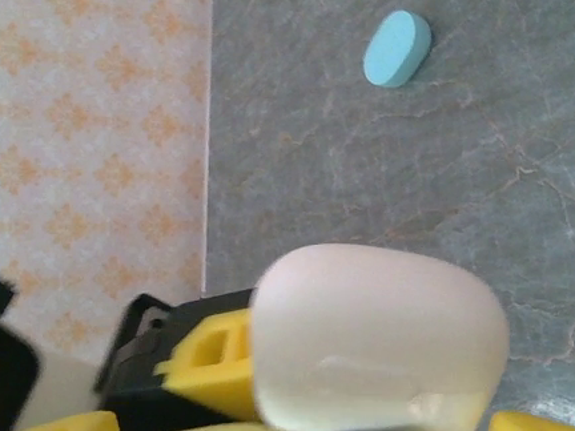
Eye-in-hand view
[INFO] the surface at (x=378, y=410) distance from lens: 0.08 meters.
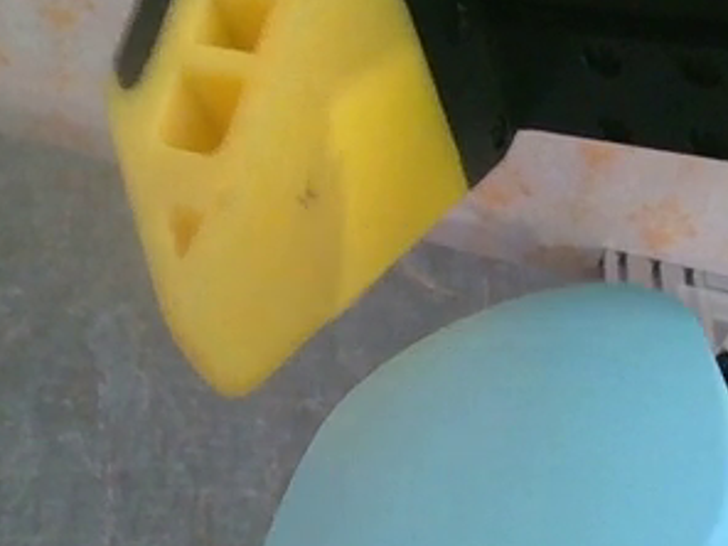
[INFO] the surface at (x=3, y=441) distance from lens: 0.55 meters.
